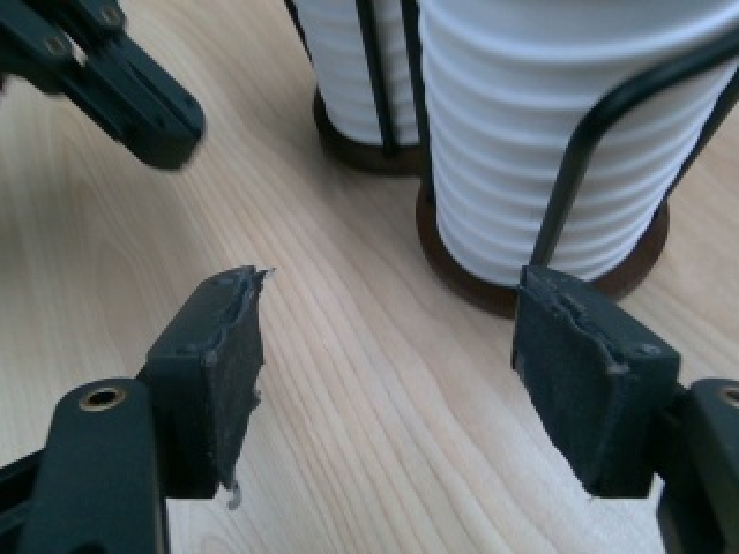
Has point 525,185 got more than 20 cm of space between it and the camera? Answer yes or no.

No

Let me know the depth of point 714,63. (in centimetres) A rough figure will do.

11 cm

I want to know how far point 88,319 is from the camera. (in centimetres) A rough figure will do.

26 cm

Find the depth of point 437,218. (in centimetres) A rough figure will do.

23 cm

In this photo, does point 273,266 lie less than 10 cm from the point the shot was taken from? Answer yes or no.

No

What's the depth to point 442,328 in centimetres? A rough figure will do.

22 cm

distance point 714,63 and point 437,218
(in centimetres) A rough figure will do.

13 cm

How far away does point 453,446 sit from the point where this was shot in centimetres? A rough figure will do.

20 cm

